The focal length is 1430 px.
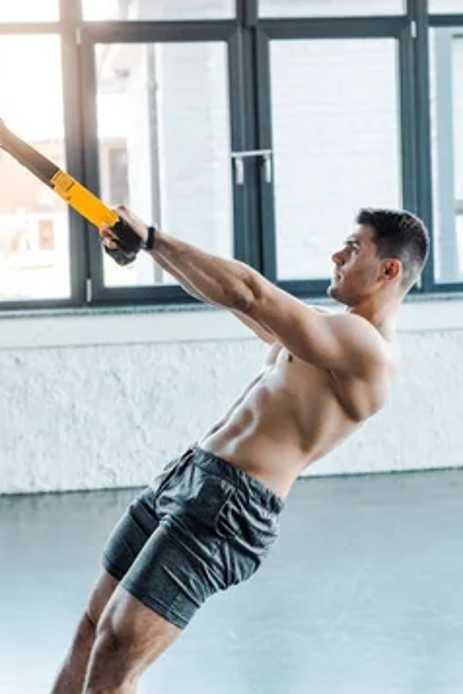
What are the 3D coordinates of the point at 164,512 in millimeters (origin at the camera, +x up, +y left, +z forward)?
(-305, 124, 2644)

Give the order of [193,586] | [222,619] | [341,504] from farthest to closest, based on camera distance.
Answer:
[341,504], [222,619], [193,586]

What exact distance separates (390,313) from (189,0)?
4.30 m

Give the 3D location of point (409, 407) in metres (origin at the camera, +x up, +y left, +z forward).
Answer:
(-0.29, -0.85, 6.82)

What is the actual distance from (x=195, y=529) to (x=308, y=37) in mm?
4579

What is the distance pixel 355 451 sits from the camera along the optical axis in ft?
22.4

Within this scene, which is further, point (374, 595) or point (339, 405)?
point (374, 595)

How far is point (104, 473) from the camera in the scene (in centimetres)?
665

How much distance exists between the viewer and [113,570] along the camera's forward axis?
2.78m

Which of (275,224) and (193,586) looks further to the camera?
(275,224)

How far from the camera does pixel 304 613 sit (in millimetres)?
4396

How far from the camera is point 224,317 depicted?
263 inches

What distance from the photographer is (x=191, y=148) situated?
6725 millimetres

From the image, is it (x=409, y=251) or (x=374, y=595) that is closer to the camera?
(x=409, y=251)

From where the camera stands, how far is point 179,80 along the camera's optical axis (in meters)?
6.73

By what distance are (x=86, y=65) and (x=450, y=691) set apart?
3.92 metres

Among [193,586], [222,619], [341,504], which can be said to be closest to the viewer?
[193,586]

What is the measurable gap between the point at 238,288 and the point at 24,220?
4.43m

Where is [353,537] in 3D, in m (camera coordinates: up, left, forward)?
(-0.73, -0.46, 5.45)

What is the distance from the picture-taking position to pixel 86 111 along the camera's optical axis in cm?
668

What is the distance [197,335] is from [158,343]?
0.61 feet

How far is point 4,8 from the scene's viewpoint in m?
6.59

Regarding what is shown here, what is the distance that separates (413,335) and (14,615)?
2.95 metres
